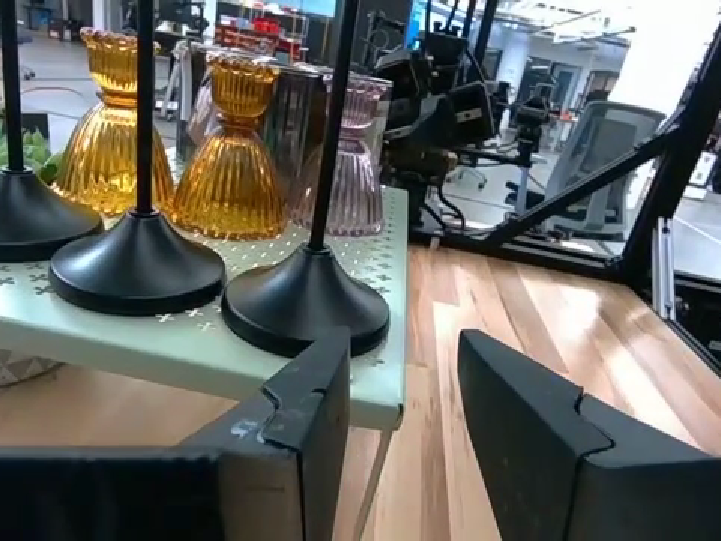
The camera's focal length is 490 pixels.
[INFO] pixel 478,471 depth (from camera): 0.314 metres
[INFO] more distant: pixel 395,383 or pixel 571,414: pixel 395,383
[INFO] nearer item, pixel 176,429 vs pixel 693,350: pixel 176,429
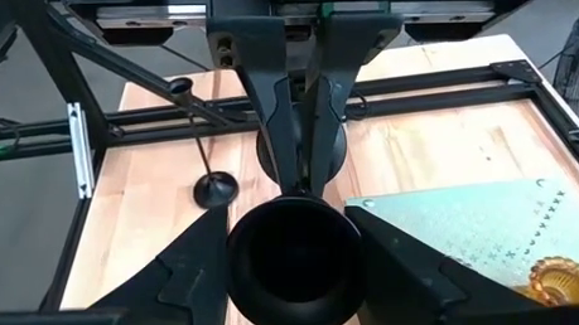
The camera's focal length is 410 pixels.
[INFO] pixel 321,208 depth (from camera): 0.095 metres
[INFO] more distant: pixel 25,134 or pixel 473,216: pixel 25,134
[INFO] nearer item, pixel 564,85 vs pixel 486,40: pixel 486,40
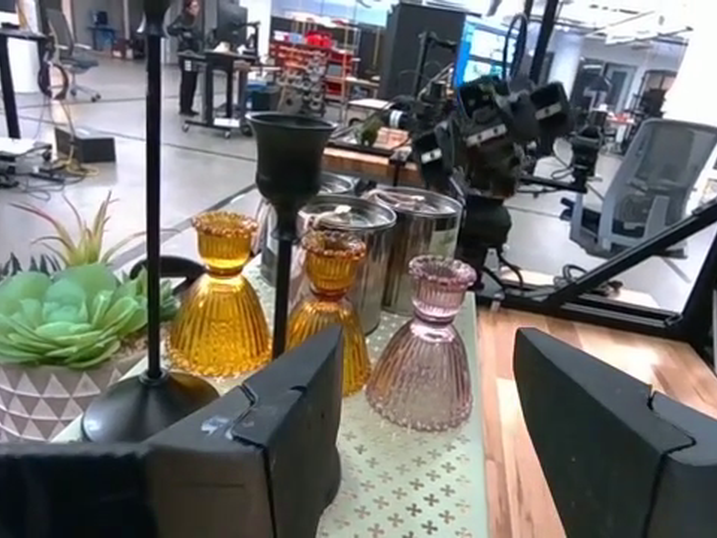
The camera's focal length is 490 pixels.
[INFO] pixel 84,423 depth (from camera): 0.249 metres
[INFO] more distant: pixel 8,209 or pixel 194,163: pixel 194,163
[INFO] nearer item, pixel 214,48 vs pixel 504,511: pixel 504,511
